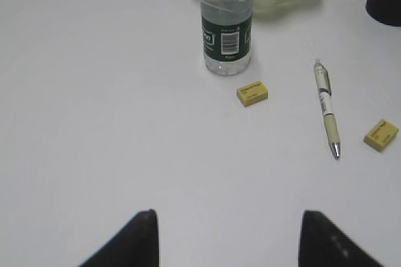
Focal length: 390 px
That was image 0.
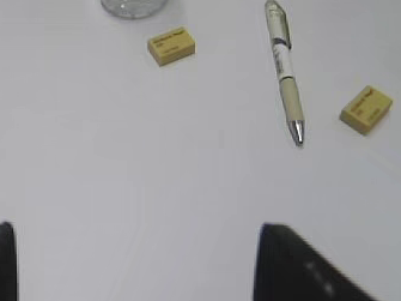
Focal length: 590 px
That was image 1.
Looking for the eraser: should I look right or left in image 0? right
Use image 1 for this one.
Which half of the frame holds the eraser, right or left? right
